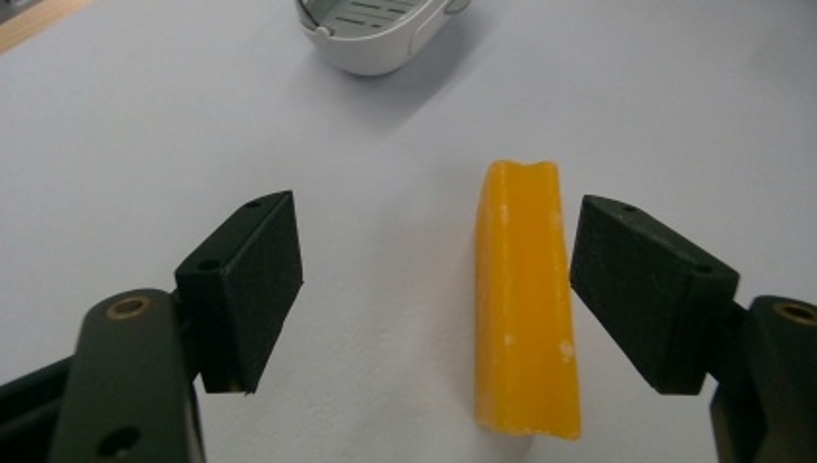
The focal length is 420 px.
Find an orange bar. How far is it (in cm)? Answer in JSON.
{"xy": [525, 298], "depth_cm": 15.7}
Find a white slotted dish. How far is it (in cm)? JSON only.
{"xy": [376, 37], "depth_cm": 23.4}
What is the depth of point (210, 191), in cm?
25.1
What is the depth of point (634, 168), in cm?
25.1
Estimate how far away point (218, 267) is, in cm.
7.2
